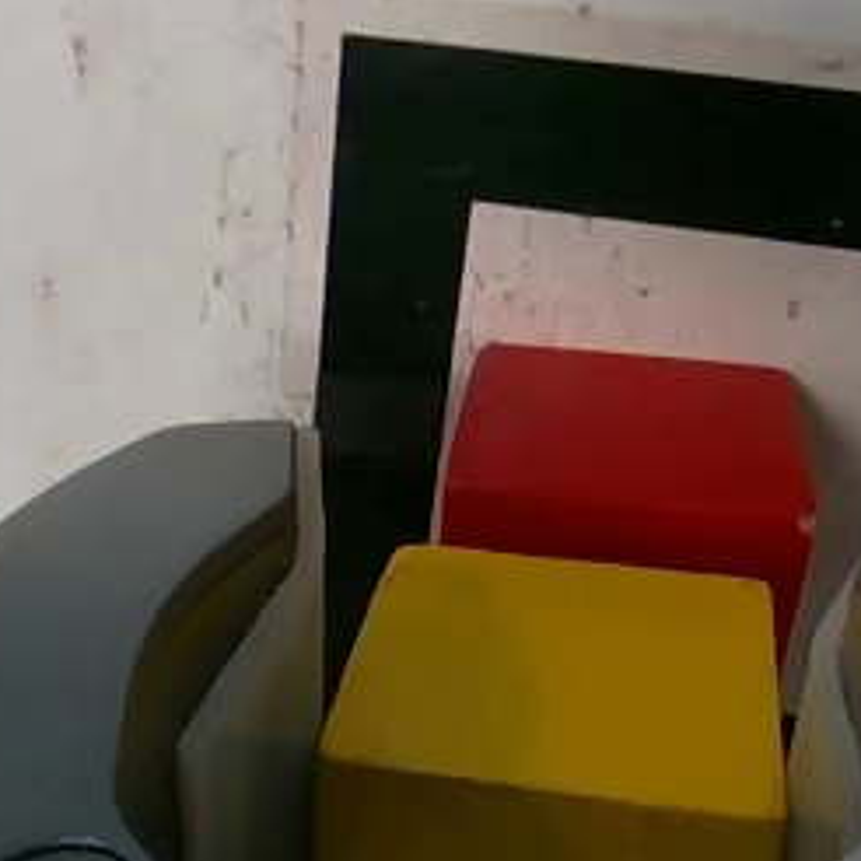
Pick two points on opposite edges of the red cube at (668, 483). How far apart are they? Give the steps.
Actual size: about 4.1 cm
Endpoints: (455, 431), (815, 520)
Size in pixels = sqrt((815 - 455)^2 + (520 - 431)^2) = 371 px
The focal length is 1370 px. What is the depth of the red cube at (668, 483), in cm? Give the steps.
Distance from the camera = focal length * actual size / size in pixels = 1370 * 4.1 / 371 = 15.1 cm
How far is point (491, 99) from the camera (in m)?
0.165
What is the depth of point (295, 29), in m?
0.165
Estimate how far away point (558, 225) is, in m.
0.171
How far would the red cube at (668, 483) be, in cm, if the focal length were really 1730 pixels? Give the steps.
Distance from the camera = focal length * actual size / size in pixels = 1730 * 4.1 / 371 = 19.1 cm
